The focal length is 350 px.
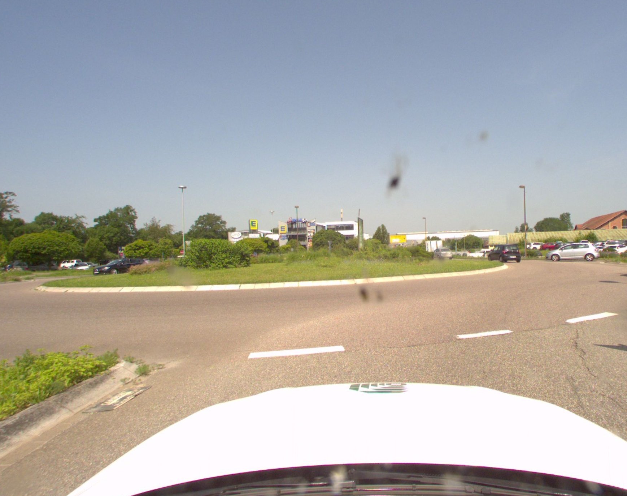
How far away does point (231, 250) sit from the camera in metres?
21.4

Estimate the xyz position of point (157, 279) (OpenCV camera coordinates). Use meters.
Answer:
(-6.85, 1.40, 17.33)

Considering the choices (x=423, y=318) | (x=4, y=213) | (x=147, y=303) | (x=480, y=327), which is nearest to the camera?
(x=480, y=327)

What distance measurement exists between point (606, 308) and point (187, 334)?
8.72 meters

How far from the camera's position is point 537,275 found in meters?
13.3

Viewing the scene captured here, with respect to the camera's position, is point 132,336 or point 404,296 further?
point 404,296

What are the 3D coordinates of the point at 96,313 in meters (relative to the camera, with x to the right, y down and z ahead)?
(-5.23, 1.61, 9.72)

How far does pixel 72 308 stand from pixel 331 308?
7271 mm

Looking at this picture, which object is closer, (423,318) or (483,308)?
(423,318)

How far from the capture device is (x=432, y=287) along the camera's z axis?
35.2 ft

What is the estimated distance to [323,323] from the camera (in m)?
6.90

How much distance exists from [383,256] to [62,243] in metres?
45.6

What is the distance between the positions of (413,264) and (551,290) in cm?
953

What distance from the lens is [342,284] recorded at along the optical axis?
1254 centimetres

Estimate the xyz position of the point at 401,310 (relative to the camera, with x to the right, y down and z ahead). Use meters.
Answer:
(1.98, 1.37, 7.52)

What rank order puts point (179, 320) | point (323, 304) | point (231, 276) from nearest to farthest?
point (179, 320) < point (323, 304) < point (231, 276)

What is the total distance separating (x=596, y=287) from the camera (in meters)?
9.58

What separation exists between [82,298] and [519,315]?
43.8 feet

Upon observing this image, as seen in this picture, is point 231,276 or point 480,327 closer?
point 480,327

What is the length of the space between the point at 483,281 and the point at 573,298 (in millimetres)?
3829

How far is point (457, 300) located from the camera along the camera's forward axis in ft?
27.9

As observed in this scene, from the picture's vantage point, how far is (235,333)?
261 inches

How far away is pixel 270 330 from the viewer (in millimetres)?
6569
